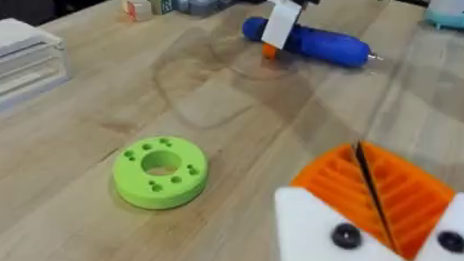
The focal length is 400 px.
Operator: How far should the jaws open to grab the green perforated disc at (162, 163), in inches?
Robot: 3.4
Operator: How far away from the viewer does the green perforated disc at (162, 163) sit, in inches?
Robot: 16.0
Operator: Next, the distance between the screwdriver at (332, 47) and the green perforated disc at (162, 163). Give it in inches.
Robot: 12.9
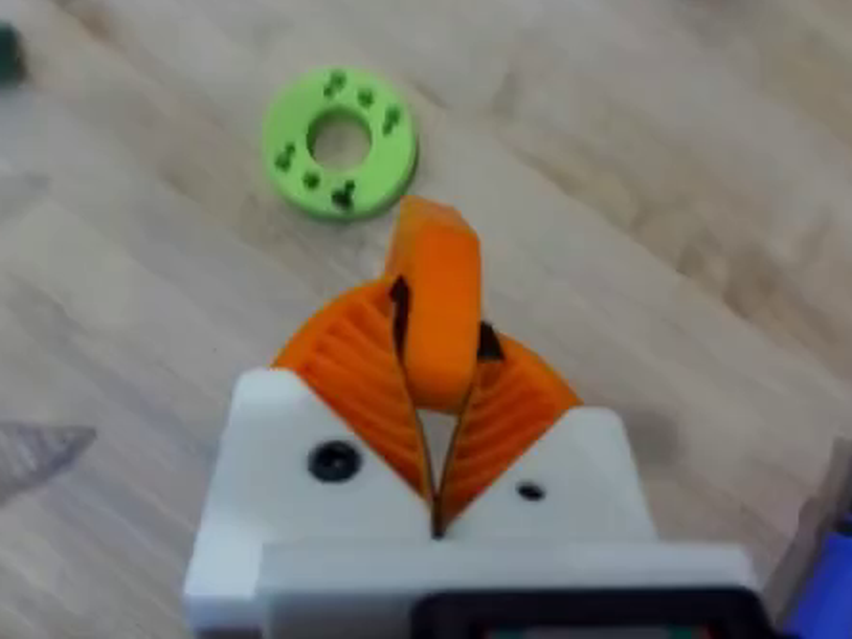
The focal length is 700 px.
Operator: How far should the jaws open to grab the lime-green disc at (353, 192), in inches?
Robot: 3.4
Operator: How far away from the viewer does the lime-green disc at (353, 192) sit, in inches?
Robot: 15.6
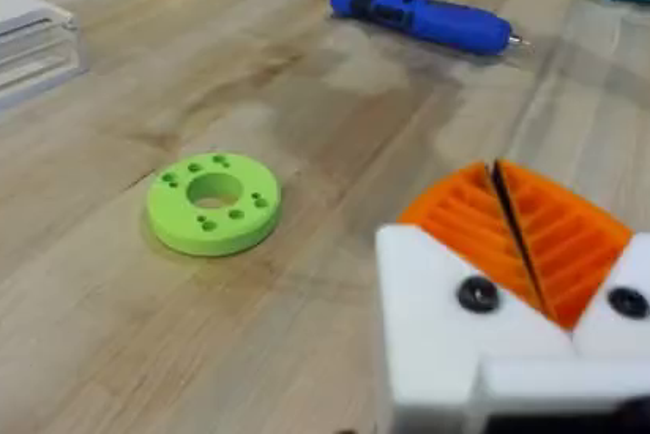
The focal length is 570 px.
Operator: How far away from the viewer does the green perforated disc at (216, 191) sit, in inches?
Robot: 16.0
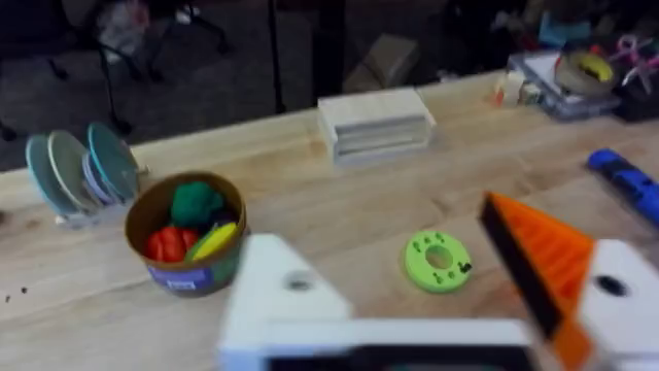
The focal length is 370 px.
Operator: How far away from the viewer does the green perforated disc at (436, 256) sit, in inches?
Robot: 20.9
